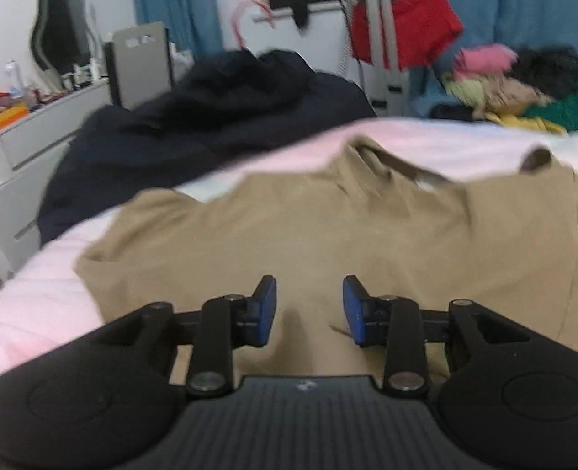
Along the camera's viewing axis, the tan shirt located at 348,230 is 27 centimetres out.
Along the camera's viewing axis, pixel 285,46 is 147 centimetres out.
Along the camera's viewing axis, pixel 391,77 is 103 centimetres out.
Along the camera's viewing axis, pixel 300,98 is 43 centimetres out.
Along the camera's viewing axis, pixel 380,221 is 27 centimetres out.
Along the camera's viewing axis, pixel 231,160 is 43 centimetres out.
